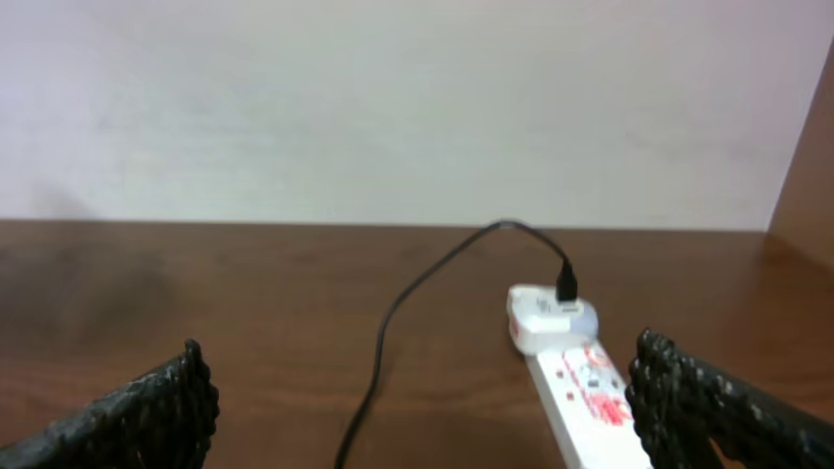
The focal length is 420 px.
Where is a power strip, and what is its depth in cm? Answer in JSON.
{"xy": [554, 327], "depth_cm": 34.6}
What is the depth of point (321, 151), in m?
0.596
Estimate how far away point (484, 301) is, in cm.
46.8
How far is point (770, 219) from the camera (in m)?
0.642
